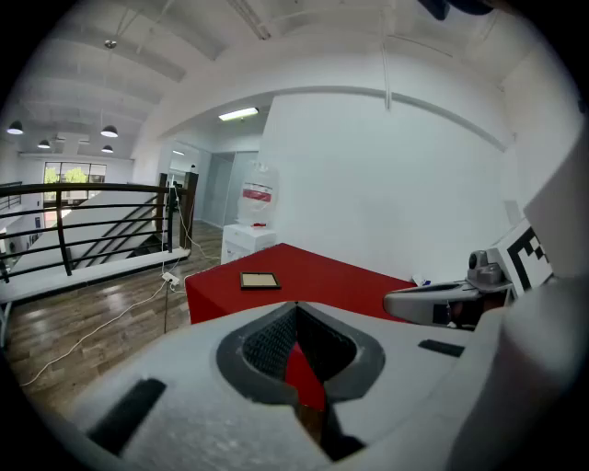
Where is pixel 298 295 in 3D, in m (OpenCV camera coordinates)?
(0.016, 0.236, 0.512)

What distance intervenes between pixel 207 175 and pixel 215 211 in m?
1.430

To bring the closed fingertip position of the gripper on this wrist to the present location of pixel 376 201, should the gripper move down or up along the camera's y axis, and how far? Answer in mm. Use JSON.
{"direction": "up", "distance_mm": 294}

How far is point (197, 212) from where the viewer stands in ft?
14.127

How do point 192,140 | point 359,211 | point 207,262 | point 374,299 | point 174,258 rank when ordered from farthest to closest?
1. point 192,140
2. point 207,262
3. point 174,258
4. point 359,211
5. point 374,299

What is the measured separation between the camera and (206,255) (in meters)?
2.195

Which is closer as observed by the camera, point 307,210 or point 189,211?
point 307,210

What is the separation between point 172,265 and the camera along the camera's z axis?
158.5cm

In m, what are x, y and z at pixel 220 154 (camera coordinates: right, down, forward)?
(-2.478, -2.719, 3.955)

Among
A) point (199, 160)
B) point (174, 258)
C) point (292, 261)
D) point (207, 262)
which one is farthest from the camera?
point (199, 160)

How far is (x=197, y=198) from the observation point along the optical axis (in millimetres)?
4170

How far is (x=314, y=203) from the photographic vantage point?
104.2cm

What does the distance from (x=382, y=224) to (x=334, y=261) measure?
0.433 meters

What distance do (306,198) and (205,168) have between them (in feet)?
15.950

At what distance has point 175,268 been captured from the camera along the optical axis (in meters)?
1.557

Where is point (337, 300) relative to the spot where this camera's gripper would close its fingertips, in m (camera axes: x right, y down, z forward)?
(0.169, 0.217, 0.420)

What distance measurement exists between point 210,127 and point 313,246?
483.8cm

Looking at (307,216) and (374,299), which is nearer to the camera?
(374,299)

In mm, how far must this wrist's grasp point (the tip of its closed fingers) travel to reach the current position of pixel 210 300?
407

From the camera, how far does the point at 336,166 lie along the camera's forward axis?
3.144ft

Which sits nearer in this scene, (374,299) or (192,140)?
(374,299)

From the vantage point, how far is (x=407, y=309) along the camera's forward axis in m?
0.110

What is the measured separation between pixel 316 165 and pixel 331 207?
0.358 meters

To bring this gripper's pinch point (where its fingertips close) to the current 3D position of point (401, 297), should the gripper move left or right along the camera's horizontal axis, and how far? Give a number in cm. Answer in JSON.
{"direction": "right", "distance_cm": 10.5}

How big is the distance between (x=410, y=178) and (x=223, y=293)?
50.32 inches

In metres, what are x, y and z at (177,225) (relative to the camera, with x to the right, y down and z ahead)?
(-3.095, -0.243, 3.033)

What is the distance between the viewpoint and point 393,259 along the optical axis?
2.864ft
